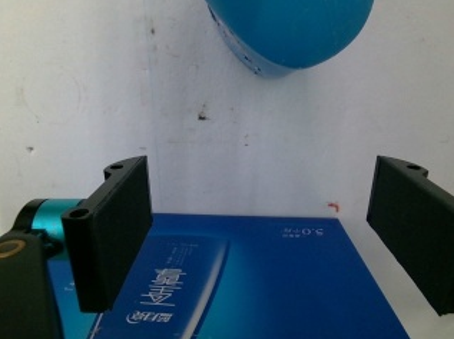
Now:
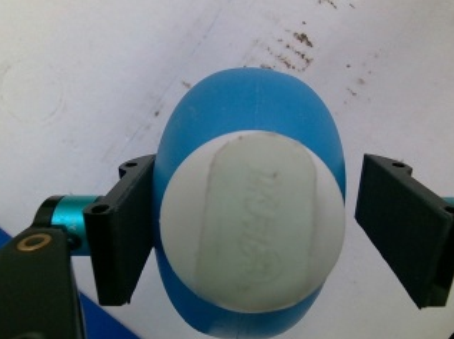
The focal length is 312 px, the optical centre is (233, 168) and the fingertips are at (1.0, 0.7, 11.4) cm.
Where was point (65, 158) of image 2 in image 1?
[115, 124]
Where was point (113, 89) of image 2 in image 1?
[105, 40]
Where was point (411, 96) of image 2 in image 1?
out of view
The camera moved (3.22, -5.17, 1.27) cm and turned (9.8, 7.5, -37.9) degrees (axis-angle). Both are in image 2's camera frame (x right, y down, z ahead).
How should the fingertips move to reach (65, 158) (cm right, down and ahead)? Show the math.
Same point in image 1: (115, 124)
Lens distortion: small
Corrected for the turn = (115, 124) rotated by (-9.8, -7.5, 37.9) degrees = (110, 95)
Disparity in y = 95 - 158 = -63 px
Pixels from centre = 95 - 168 = -73 px
Depth = (focal length * move down - pixels from centre * move ahead) / disparity = (312 * (-5.17) - (-73) * 1.27) / (-63) = (-1613.04 - (-92.71)) / (-63) = -1520.33 / (-63) = 24.1 cm
Right of the camera ≈ -13.1 cm
Down from the camera ≈ -0.9 cm
Offset = (right, down, depth) - fingertips = (-13.1, -0.9, 24.1) - (1.0, 0.7, 11.4) = (-14.1, -1.6, 12.7) cm
Between the fingers? no
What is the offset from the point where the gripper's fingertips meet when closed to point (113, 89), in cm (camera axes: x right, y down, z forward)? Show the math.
Same point in image 1: (105, 40)
Lens distortion: small
Corrected for the turn = (105, 40) rotated by (-9.8, -7.5, 37.9) degrees = (157, 30)
Disparity in y = 30 - 89 = -59 px
Pixels from centre = 30 - 168 = -138 px
Depth = (focal length * move down - pixels from centre * move ahead) / disparity = (312 * (-5.17) - (-138) * 1.27) / (-59) = (-1613.04 - (-175.26)) / (-59) = -1437.78 / (-59) = 24.4 cm
Right of the camera = (x - centre x) * depth / focal length = (113 - 233) * 24.4 / 312 = -9.4 cm
Down from the camera = (y - centre y) * depth / focal length = (89 - 168) * 24.4 / 312 = -6.2 cm
Offset = (right, down, depth) - fingertips = (-9.4, -6.2, 24.4) - (1.0, 0.7, 11.4) = (-10.4, -6.9, 13.0) cm
Between the fingers? no
